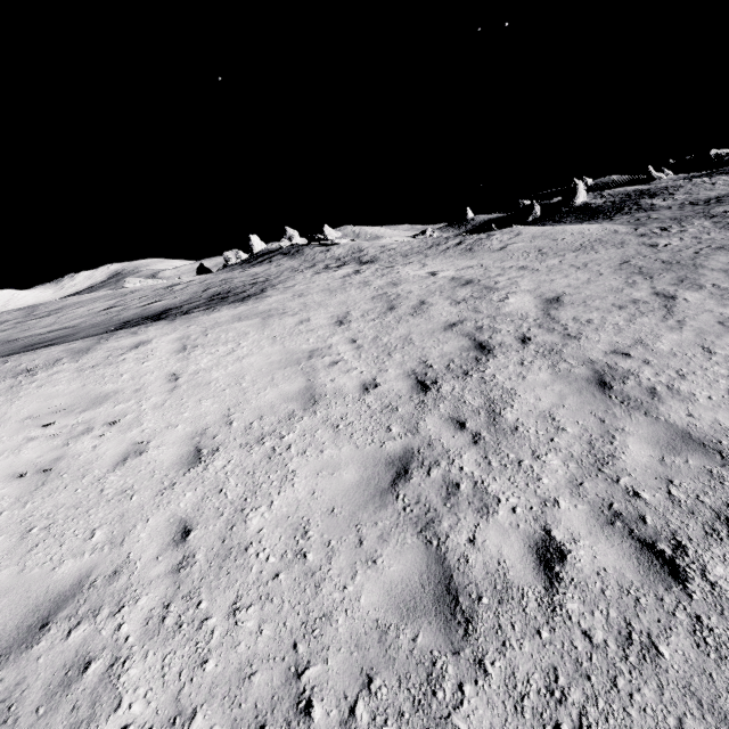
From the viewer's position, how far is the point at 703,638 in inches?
118

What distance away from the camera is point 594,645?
305 centimetres

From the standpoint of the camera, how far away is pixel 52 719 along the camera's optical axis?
296 centimetres

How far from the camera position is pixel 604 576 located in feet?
11.6

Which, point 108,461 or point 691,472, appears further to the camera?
point 108,461

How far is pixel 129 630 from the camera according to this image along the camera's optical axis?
11.5ft

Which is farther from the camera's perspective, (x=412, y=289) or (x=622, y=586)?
(x=412, y=289)

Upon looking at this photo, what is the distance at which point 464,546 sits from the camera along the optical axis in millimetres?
3953

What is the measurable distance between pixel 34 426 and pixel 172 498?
3504 millimetres

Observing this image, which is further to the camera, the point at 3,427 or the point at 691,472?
the point at 3,427

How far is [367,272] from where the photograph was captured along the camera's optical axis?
793 inches

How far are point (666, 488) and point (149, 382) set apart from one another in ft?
28.8

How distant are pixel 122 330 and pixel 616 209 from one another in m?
52.0

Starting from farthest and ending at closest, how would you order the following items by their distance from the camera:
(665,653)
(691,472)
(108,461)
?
(108,461), (691,472), (665,653)

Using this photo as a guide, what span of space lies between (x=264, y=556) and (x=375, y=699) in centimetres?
177

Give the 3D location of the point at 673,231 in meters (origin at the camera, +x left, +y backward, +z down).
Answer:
(-16.36, -19.28, -7.02)

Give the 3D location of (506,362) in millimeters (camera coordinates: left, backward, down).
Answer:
(-2948, -7578, -36)

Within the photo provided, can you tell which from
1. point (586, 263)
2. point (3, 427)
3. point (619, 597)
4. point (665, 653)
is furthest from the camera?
point (586, 263)

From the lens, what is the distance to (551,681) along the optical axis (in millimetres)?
2863

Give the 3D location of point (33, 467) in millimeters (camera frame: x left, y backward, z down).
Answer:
(4986, -5492, 1553)

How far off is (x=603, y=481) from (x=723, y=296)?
8512mm

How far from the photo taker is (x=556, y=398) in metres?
6.25

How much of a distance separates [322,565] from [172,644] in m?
1.50
